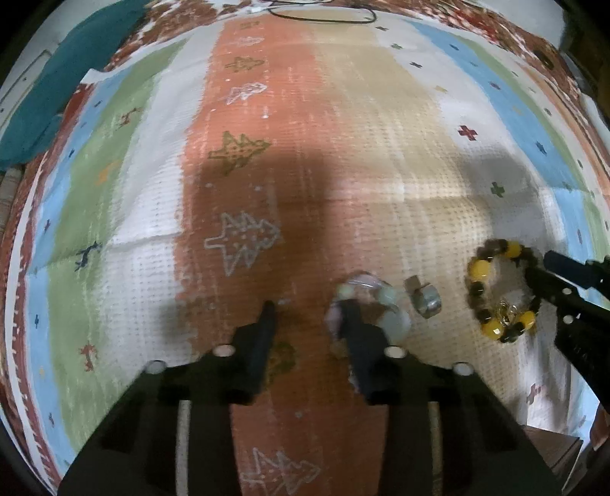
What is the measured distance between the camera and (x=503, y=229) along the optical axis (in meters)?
0.127

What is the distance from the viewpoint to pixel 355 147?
0.473 feet

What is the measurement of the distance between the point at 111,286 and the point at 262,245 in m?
0.114

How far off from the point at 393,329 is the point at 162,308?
128mm

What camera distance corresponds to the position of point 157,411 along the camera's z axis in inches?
1.85

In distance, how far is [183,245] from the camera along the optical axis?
0.405ft

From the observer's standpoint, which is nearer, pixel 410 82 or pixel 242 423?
pixel 242 423

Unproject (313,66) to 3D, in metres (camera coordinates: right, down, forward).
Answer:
(0.005, -0.180, 0.176)

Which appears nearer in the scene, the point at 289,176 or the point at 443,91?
the point at 289,176

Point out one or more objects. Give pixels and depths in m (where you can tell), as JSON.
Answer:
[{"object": "blurred pastel bead bracelet", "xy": [396, 324]}, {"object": "striped cloth", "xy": [343, 152], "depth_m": 0.143}]

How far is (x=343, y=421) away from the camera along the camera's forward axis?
9.7 centimetres

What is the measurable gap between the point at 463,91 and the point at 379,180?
0.626ft

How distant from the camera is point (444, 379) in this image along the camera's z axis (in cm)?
6.2

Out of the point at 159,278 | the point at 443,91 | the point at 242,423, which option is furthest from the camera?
the point at 443,91

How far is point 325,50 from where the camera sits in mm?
187

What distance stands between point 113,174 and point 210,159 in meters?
0.107

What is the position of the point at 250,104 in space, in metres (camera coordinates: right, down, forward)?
(-0.047, -0.118, 0.158)

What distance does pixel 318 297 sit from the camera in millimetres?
117
